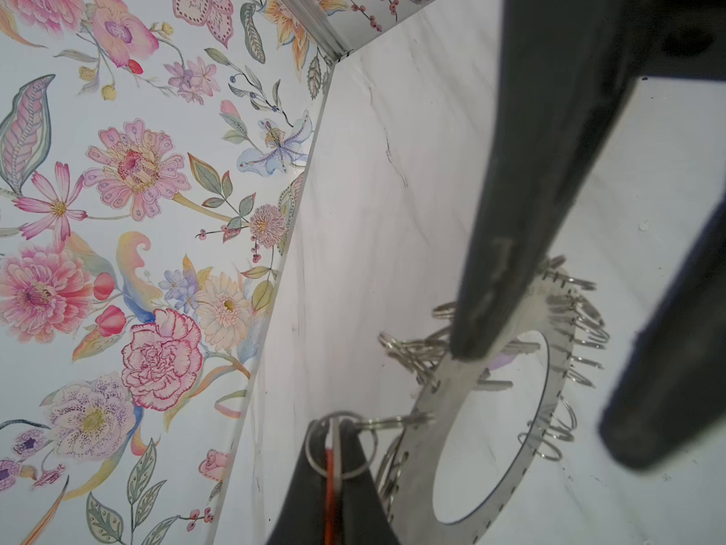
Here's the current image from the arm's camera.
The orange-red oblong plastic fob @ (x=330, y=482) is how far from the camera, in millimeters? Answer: ~71 millimeters
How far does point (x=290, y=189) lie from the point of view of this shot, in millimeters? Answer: ~702 millimeters
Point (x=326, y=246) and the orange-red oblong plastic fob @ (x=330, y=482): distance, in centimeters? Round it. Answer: ~51 centimeters
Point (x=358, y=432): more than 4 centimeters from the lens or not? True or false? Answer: true
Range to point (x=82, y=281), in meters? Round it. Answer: ~0.42 meters
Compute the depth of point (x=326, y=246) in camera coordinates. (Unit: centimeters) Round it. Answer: ~56 centimeters
